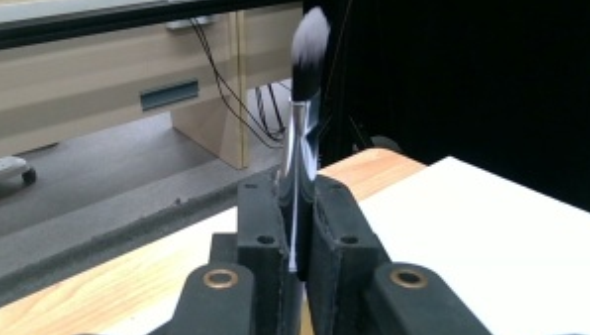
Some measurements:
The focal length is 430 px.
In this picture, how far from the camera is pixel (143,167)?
175.5 centimetres
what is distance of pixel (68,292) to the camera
34.1 centimetres
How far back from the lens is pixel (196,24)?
135.4 centimetres
